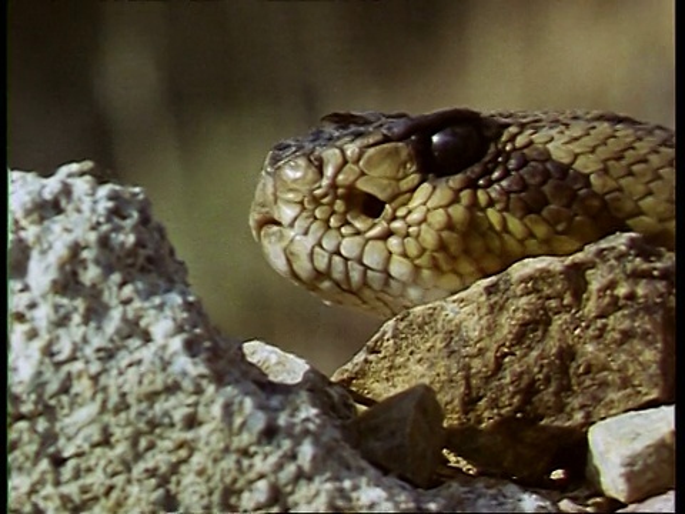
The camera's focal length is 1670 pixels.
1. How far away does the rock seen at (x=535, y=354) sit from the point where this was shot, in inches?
6.1
